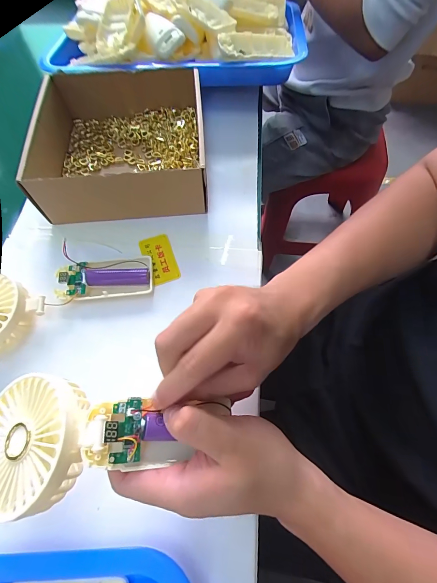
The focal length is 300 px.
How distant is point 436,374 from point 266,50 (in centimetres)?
46.3

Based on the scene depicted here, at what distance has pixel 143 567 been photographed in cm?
20.9

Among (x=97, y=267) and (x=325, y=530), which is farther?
(x=97, y=267)

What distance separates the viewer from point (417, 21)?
1.507 ft

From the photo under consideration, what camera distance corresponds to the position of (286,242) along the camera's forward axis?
3.309 ft

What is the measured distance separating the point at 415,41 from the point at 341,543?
2.297 ft

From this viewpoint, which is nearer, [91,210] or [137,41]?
[91,210]

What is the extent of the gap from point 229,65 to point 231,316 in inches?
15.08

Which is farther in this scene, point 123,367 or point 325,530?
point 123,367

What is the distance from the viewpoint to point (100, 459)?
0.628ft

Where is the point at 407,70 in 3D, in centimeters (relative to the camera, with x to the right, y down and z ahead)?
(37.8, -44.2, 60.2)

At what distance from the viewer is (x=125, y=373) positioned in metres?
0.31

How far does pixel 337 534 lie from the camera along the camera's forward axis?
202mm

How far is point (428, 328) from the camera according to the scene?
0.29m

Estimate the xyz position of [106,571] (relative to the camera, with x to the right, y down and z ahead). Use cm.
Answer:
(-7.8, 19.5, 20.9)

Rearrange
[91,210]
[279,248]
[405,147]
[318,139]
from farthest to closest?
[405,147] > [279,248] > [318,139] > [91,210]

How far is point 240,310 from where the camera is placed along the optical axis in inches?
7.61

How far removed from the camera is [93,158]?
423mm

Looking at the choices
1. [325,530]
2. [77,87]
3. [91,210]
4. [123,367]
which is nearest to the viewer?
[325,530]

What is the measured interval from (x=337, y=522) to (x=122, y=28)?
63.9 cm

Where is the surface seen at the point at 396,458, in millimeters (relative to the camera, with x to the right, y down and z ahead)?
(171, 160, 289)

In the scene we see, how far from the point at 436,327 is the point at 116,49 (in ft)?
1.72

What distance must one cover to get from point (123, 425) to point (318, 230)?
49.33 inches
